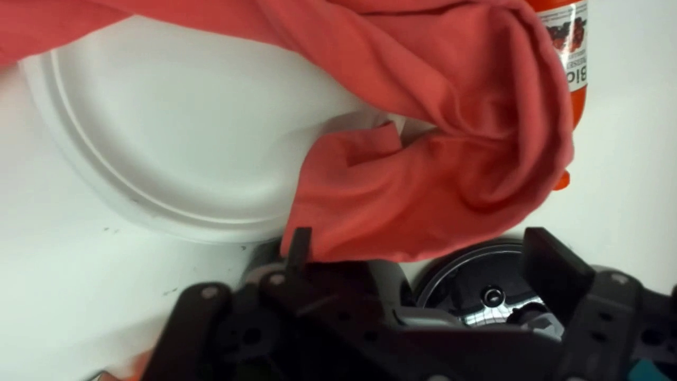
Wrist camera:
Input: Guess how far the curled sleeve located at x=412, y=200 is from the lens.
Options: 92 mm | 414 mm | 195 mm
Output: 195 mm
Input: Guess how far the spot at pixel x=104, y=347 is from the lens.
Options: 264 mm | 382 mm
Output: 264 mm
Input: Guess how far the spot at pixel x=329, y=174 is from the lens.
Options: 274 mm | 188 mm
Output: 188 mm
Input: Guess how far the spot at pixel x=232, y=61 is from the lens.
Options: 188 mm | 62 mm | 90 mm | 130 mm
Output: 188 mm
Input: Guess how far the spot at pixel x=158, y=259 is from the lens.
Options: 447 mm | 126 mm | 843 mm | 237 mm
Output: 237 mm
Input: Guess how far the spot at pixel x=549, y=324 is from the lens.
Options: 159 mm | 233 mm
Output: 233 mm
